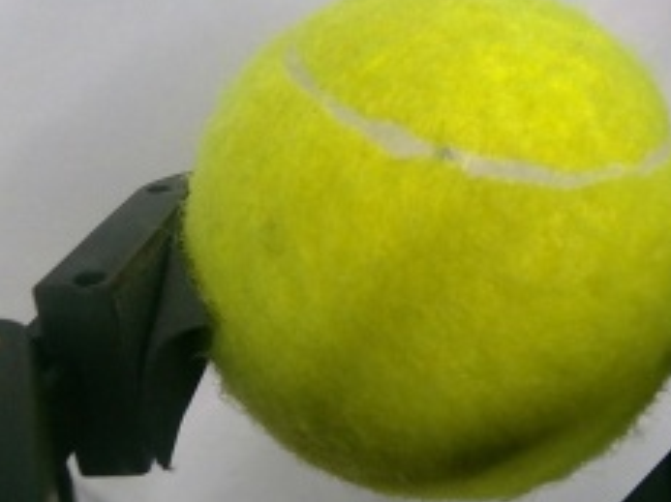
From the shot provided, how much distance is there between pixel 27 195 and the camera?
7.31 inches

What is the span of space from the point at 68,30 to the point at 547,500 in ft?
0.688

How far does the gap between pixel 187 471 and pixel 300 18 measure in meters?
0.142

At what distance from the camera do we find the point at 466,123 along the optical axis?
0.071 meters

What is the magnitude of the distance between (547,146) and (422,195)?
0.016 meters

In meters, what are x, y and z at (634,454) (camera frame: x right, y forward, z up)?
(0.105, 0.210, -0.071)

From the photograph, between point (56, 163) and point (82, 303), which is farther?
point (56, 163)

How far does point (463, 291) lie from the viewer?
69mm

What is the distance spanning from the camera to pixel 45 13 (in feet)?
0.585

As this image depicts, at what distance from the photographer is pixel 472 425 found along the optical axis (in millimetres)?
71

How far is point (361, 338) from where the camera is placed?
7.2cm

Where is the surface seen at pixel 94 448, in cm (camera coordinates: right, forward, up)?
(-3.0, 8.3, -2.5)

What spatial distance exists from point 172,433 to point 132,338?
0.019 meters

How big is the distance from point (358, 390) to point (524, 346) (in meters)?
0.020

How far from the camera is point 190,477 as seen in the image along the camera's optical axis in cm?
20.2

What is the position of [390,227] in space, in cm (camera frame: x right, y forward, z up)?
(0.6, 7.0, 0.3)

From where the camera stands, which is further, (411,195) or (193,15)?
(193,15)

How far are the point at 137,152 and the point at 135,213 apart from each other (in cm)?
9.6

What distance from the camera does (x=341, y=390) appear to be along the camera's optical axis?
7.5cm

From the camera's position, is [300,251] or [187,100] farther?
[187,100]

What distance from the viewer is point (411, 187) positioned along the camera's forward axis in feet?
0.231
